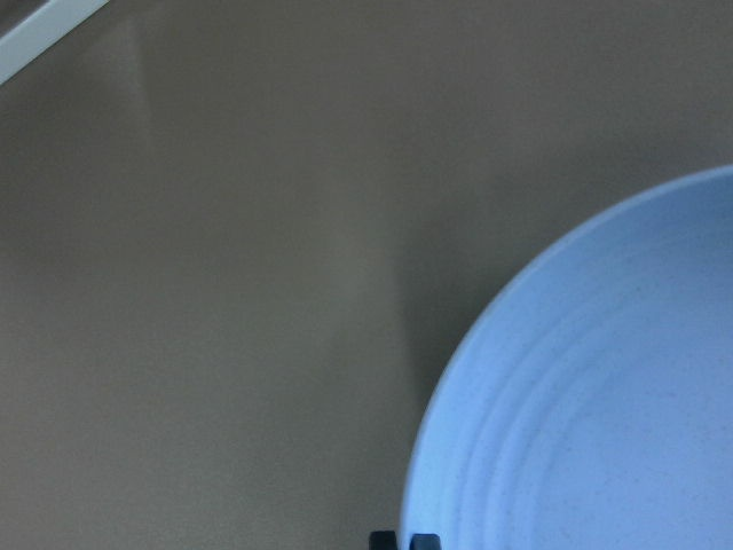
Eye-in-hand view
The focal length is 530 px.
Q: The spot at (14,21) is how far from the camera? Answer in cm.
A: ~18.0 centimetres
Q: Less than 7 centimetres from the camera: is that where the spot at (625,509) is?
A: No
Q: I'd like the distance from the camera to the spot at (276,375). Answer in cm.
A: ~17.7 centimetres
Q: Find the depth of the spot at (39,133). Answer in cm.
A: ~18.4 centimetres
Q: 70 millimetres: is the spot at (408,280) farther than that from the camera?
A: Yes
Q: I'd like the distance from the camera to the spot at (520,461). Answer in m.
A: ~0.166 metres
